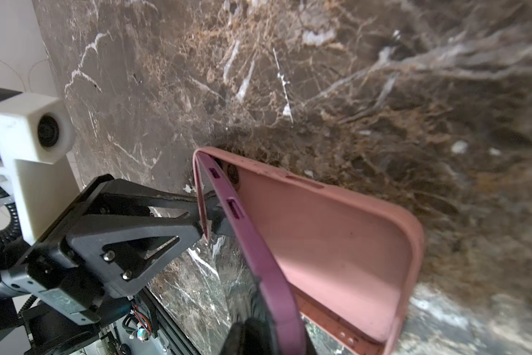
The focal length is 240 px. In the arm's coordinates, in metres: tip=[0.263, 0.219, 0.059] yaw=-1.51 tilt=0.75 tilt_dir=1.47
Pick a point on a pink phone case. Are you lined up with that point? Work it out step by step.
Pink phone case: pixel (339, 254)
Where the gripper would land if lowered vertically: (326, 275)
Gap right in the picture ≈ 0.006 m
Gap up in the picture ≈ 0.014 m
Picture right, in the arm's axes = (cos(yaw), sin(yaw)) = (cos(-1.51), sin(-1.51)) = (0.061, -0.998)
Picture up, in the arm's axes = (-sin(yaw), cos(yaw)) = (0.998, 0.061)
Move = gap right × picture right + gap up × picture up = 0.006 × (0.061, -0.998) + 0.014 × (0.998, 0.061) = (0.014, -0.005) m
New position = tip + move = (0.263, 0.219) + (0.014, -0.005) = (0.277, 0.214) m
Length of the move = √(0.014² + (-0.005)²) = 0.015 m
Lined up (within 0.02 m)? 0.015 < 0.02, so yes
